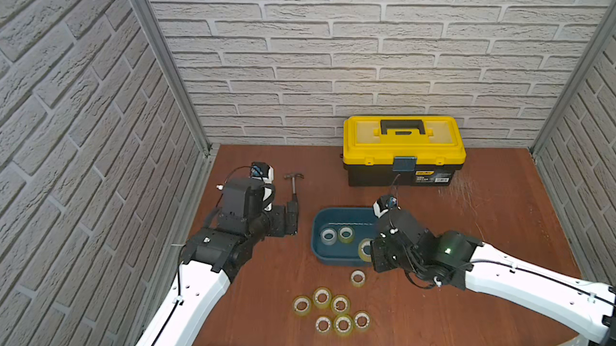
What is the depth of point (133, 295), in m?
0.877
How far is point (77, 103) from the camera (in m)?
0.683
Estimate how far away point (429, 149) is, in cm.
100.4
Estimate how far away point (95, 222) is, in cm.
73.9
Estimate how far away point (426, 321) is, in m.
0.863
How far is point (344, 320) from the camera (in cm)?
84.9
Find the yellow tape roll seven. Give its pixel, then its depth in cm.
(322, 324), 84.6 cm
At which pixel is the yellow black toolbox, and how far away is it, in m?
(378, 150), 1.007 m
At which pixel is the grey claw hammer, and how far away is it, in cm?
(294, 177), 113.8 cm
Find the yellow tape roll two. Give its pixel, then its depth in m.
(301, 305), 0.879 m
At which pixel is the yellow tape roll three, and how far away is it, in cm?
(322, 296), 89.0 cm
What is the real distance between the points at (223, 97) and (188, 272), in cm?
76.7
